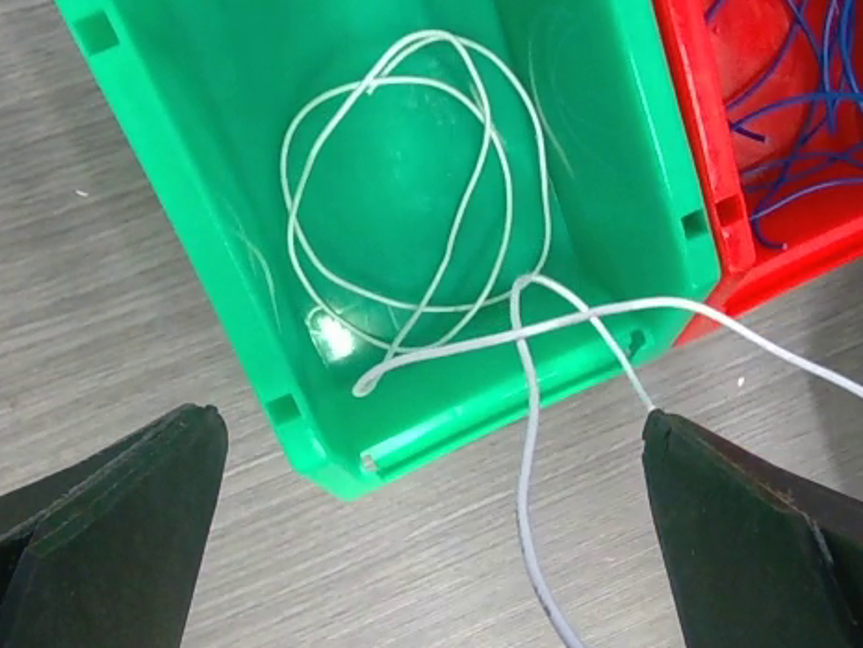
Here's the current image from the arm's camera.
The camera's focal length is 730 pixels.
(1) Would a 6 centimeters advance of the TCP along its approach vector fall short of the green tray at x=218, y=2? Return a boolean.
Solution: true
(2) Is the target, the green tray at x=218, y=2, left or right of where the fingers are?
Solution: The answer is left.
